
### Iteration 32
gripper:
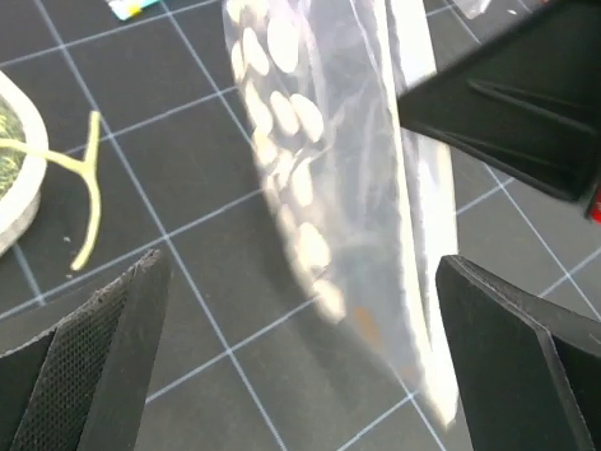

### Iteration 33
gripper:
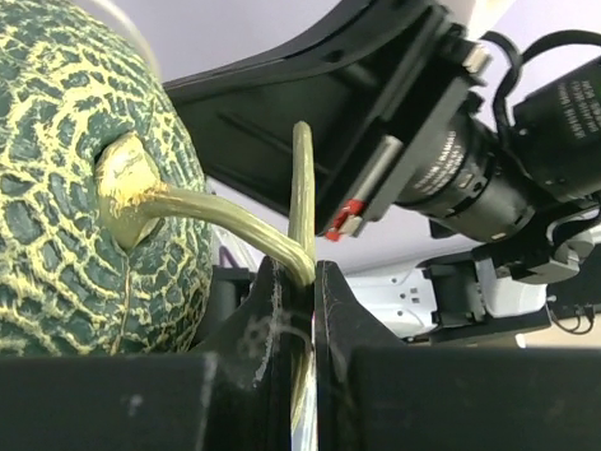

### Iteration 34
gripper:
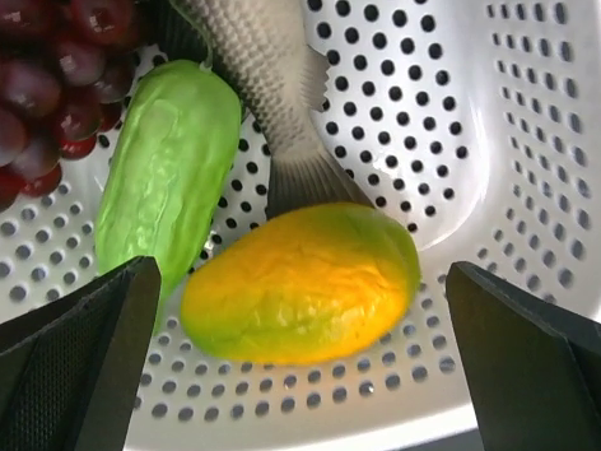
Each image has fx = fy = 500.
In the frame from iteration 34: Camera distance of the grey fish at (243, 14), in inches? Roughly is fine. 7 inches.
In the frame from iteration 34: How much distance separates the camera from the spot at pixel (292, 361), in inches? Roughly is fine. 8 inches.
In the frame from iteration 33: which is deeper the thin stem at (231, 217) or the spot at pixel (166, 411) The thin stem at (231, 217).
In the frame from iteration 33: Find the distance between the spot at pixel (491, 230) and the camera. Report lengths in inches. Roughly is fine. 10 inches.
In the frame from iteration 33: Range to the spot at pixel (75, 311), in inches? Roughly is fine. 3 inches.
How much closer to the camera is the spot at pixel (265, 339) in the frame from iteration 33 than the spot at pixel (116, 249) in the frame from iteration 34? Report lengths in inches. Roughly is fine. 5 inches.
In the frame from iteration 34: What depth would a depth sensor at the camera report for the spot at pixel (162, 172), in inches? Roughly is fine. 8 inches.
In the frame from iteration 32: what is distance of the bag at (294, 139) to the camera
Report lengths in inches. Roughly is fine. 10 inches.
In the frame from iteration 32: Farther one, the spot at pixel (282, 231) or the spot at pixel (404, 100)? The spot at pixel (282, 231).
